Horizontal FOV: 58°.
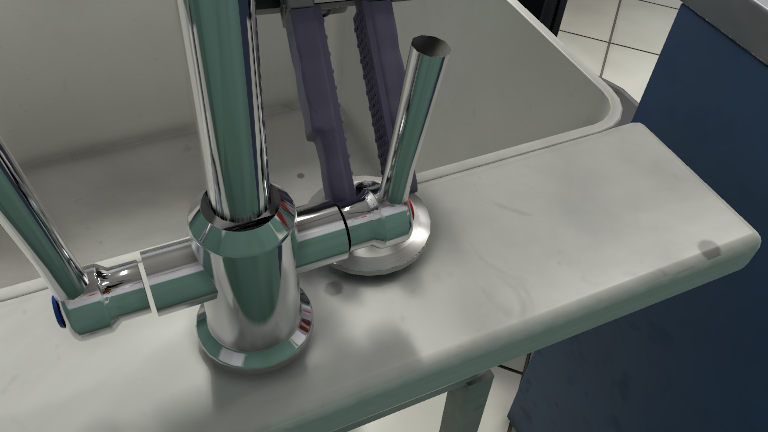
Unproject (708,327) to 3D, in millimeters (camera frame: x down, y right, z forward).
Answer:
(116, 337, 716)

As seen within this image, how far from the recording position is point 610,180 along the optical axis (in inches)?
16.00

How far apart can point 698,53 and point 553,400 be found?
24.00 inches

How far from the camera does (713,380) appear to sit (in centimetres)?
73.0

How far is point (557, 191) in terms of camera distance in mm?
397

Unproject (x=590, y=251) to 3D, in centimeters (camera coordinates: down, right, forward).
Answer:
(1.9, 11.0, 36.8)

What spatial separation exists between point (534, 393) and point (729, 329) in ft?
1.54

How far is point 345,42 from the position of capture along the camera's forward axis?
863 millimetres

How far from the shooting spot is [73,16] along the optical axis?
72.7 centimetres

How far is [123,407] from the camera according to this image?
291 millimetres

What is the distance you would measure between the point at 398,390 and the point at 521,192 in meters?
0.14

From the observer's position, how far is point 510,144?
583mm

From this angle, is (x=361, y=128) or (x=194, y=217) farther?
(x=361, y=128)

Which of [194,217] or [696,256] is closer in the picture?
[194,217]

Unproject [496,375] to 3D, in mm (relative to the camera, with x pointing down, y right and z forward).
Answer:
(298, 211, 1292)

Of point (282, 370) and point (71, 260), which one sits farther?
point (282, 370)

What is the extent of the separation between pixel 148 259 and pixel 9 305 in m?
0.10

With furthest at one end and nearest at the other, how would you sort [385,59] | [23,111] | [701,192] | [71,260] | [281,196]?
[23,111] > [701,192] > [385,59] > [281,196] > [71,260]

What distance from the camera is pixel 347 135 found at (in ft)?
2.92

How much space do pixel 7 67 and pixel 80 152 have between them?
5.23 inches

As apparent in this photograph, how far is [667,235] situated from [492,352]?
12.7cm

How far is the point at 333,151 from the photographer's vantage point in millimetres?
329

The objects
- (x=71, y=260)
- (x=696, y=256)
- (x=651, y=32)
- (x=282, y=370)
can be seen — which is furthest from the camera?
(x=651, y=32)
